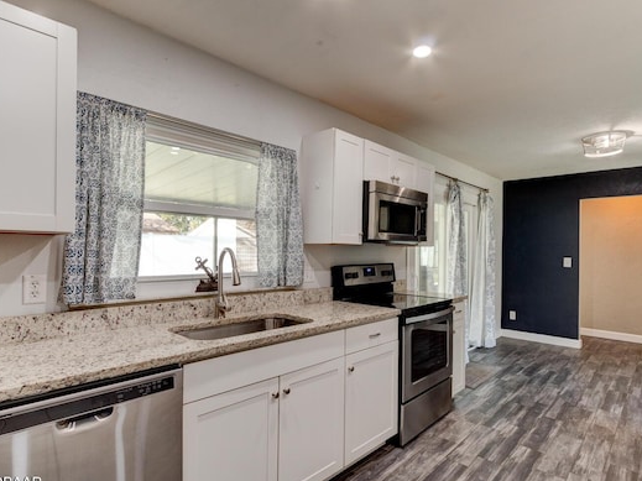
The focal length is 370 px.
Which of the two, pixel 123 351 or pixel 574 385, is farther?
pixel 574 385

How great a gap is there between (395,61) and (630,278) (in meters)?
5.45

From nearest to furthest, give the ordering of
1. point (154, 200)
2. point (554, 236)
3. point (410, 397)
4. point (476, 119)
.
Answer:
point (154, 200), point (410, 397), point (476, 119), point (554, 236)

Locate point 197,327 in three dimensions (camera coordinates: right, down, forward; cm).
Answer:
(-64, 45, 198)

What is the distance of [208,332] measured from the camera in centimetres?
207

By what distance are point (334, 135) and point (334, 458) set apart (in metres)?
1.99

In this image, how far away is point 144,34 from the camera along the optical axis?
1985 millimetres

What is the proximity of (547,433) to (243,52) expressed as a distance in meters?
3.31

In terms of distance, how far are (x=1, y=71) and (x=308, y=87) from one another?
5.59ft

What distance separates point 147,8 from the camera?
183cm

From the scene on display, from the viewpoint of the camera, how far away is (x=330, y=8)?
1.74 metres

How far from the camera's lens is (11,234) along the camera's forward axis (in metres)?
1.59

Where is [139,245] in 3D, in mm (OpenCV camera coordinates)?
(-901, 25, 1910)

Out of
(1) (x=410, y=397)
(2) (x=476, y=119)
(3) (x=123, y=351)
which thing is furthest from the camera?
(2) (x=476, y=119)

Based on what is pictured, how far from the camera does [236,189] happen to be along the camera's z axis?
2.45 m

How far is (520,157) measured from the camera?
4.29m

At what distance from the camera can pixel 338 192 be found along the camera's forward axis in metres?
2.60

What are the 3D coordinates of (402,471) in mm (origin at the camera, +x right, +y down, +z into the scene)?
(495, 1392, 2221)

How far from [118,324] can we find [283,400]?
871mm

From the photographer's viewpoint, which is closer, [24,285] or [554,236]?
[24,285]

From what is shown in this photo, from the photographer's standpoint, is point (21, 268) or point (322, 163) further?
point (322, 163)

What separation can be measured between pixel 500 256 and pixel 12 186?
5.82 meters

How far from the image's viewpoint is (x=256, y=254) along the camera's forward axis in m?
2.48
